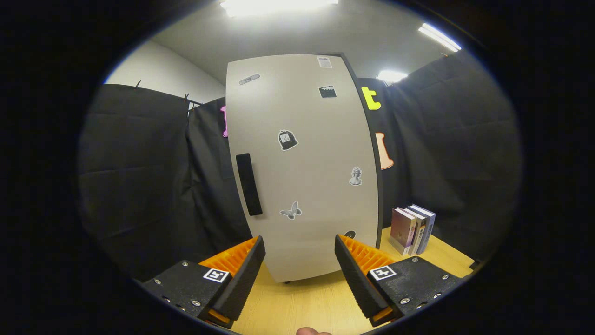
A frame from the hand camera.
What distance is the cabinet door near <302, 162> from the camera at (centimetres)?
28.5 centimeters
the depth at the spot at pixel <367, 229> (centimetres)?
32.1 centimeters
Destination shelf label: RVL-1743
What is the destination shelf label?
RVL-1743
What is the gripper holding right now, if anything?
Nothing, it's empty
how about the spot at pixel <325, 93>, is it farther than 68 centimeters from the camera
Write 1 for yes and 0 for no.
0
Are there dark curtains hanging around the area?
Yes, black ones
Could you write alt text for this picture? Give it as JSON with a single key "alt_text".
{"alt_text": "Fisheye view of an open gripper with orange-lined fingers facing a tall pale door with a black handle and several stickers, surrounded by black curtains."}
